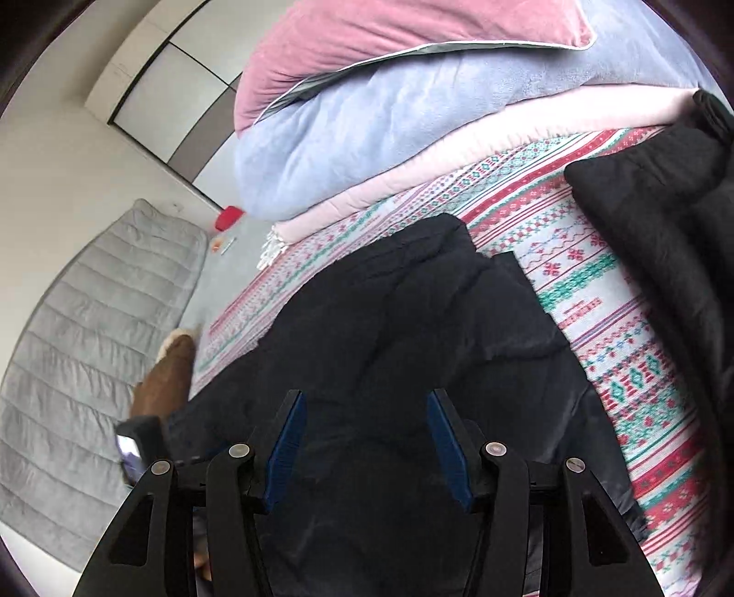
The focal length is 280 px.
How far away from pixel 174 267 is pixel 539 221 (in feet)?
4.711

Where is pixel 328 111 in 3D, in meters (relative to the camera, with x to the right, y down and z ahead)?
(-0.066, -0.348, 0.374)

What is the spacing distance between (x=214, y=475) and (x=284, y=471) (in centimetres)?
2.6

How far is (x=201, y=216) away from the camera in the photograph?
5.738ft

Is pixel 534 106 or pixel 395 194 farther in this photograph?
pixel 395 194

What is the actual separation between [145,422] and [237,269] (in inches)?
30.05

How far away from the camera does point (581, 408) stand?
101 mm

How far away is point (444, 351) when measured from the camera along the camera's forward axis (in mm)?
172

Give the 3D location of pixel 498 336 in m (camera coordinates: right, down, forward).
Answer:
(0.073, 0.009, 0.146)

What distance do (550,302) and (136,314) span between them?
1239 millimetres

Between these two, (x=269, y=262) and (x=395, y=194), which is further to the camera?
(x=269, y=262)

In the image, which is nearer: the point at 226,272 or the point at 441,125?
the point at 441,125

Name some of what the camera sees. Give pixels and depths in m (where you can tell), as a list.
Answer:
- pink cushion (390, 32)
- garment (252, 383)
- quilt (92, 358)
- blue blanket (390, 120): 0.328 m
- patterned blanket (610, 321): 0.158 m
- jacket (404, 321)

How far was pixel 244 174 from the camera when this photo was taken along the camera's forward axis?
0.446 m

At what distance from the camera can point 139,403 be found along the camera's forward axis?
0.563m

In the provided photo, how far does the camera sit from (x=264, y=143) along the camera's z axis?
41.3 centimetres

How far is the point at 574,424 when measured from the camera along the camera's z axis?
9.9 centimetres

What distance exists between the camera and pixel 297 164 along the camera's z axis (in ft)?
1.388
